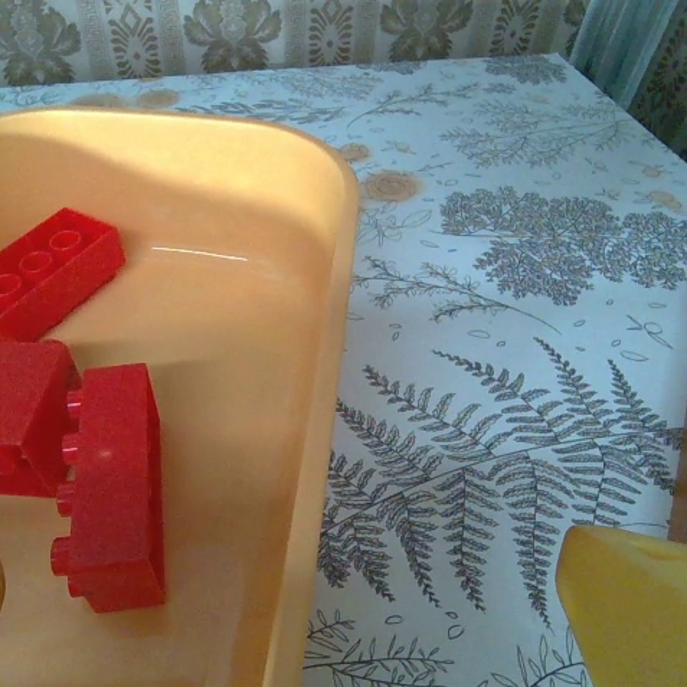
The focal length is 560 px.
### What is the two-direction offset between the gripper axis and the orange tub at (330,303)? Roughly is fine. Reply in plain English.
To aim the arm at the orange tub at (330,303), jog it 1 cm to the right and 2 cm up.

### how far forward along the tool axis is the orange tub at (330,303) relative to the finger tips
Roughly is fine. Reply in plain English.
For the fingertips to be even with the orange tub at (330,303), the arm must advance 7 cm.

